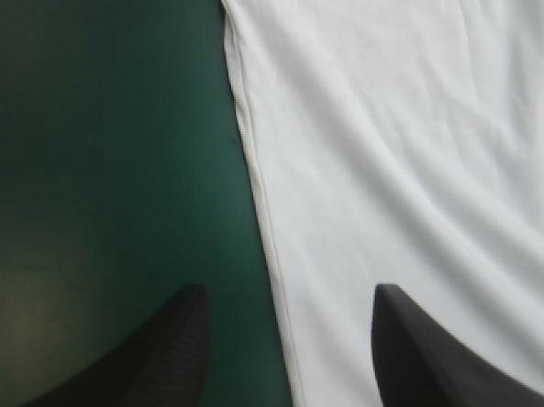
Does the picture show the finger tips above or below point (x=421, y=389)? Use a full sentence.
In the picture, the finger tips are above point (x=421, y=389).
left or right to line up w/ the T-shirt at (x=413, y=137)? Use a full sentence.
To bring the tool in line with the T-shirt at (x=413, y=137), nudge it right.
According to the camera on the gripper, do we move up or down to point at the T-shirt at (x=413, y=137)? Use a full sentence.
To line up on the T-shirt at (x=413, y=137), the camera view shows the gripper should go up.
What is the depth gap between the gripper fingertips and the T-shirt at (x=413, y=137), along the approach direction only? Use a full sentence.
Projected onto the approach axis, the distance from the fingertips to the T-shirt at (x=413, y=137) comes to 13.1 cm.
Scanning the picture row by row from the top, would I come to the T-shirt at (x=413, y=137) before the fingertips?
Yes.
